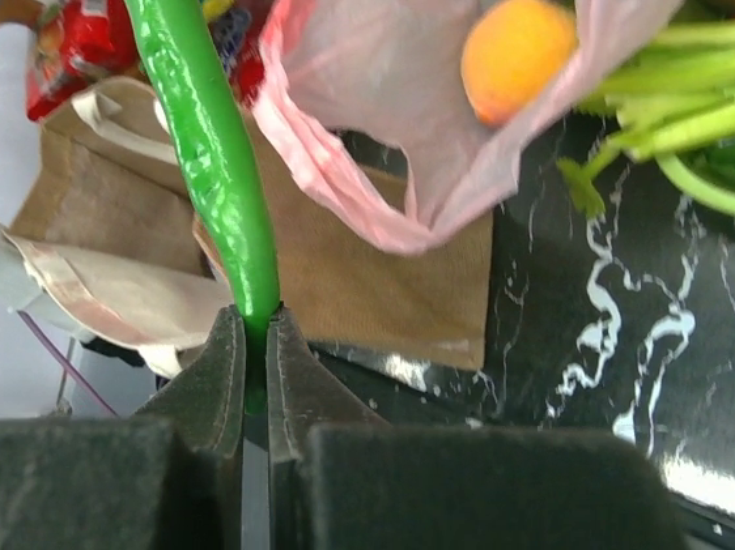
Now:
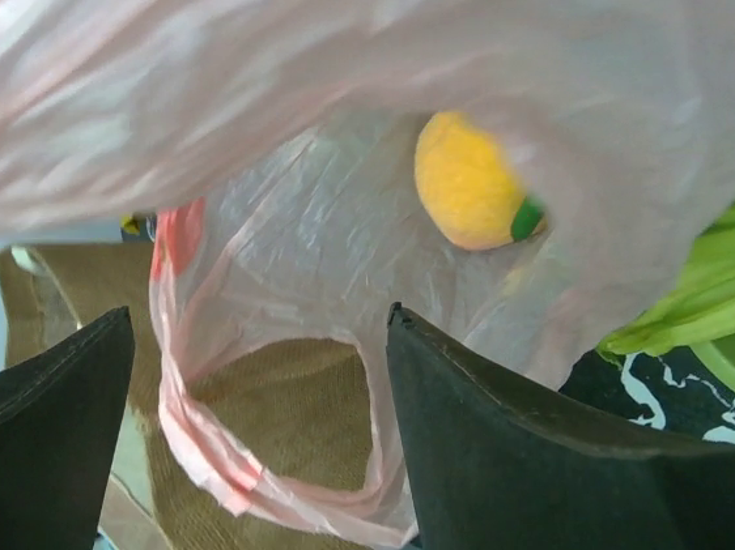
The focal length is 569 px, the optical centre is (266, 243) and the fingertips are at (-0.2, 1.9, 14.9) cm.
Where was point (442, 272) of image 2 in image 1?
[467, 145]
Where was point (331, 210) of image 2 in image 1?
[396, 65]
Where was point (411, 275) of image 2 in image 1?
[445, 134]
